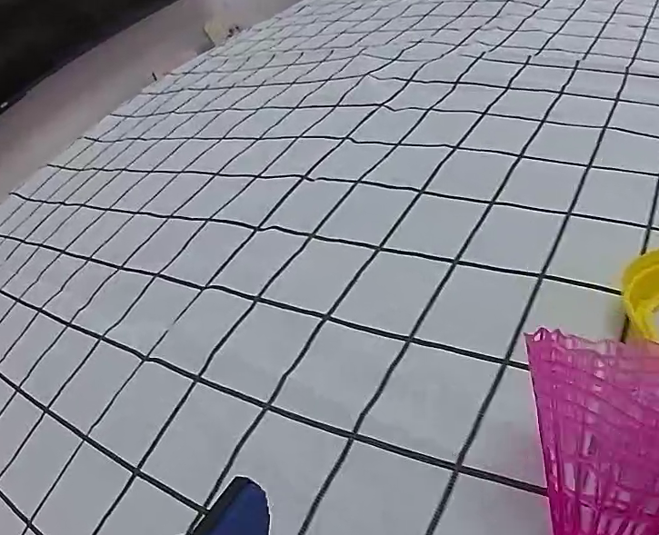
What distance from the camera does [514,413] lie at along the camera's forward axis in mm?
171

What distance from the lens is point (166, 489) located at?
0.189 metres

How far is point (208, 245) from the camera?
30.2cm

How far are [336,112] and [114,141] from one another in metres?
0.240

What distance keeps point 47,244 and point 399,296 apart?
28.4 centimetres

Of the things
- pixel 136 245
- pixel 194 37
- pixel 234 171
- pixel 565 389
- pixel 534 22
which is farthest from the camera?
pixel 194 37

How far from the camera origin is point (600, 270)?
0.686 feet

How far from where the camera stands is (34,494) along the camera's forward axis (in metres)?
0.206

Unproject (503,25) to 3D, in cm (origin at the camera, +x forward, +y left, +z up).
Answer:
(47.8, -15.0, 23.4)

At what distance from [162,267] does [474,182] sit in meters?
0.174

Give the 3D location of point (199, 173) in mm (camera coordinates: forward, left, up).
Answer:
(377, 92, 65)

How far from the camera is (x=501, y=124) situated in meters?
0.322

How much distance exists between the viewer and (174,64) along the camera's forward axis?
1.524 metres

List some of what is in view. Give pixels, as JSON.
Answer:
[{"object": "pink plastic mesh shuttlecock", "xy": [622, 450]}]

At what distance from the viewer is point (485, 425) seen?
0.171m

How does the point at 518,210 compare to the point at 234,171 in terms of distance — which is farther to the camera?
the point at 234,171

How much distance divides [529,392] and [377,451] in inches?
2.18

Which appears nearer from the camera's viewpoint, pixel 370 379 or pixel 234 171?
pixel 370 379
